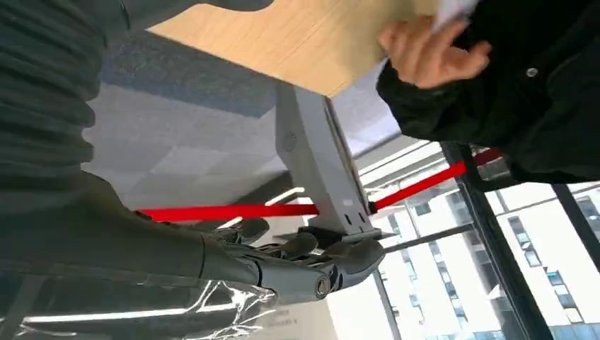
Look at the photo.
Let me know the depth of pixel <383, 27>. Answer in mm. 444 millimetres
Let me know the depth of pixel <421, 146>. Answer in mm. 3440 millimetres
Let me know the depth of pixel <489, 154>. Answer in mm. 865 millimetres
